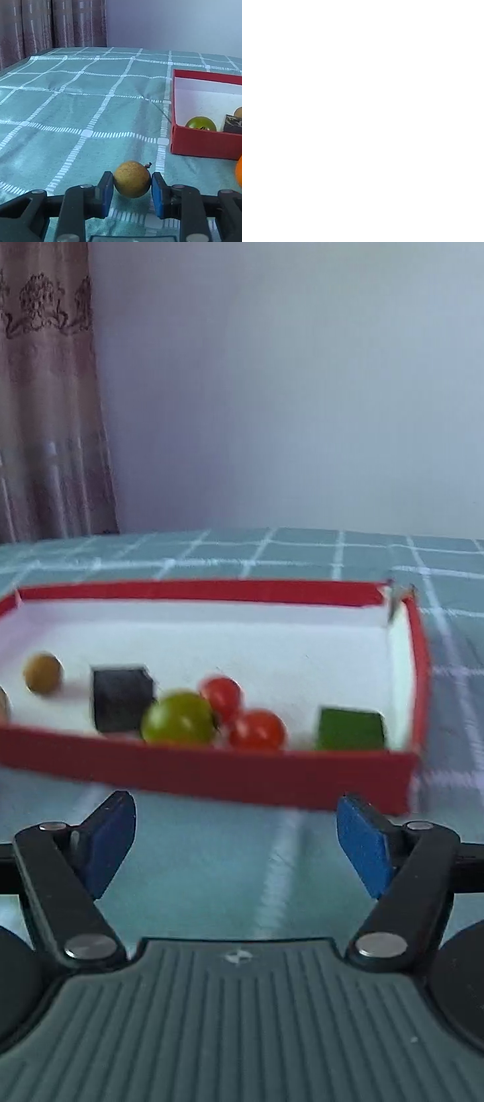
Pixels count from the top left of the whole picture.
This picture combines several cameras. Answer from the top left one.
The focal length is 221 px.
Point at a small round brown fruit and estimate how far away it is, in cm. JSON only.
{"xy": [132, 178], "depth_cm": 14.2}
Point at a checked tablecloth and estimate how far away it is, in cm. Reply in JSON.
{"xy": [51, 113], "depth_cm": 28.9}
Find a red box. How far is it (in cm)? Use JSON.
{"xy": [218, 145], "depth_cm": 19.9}
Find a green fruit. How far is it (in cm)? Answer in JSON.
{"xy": [201, 123], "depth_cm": 21.5}
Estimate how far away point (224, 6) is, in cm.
94.5
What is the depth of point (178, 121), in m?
0.274
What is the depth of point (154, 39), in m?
1.186
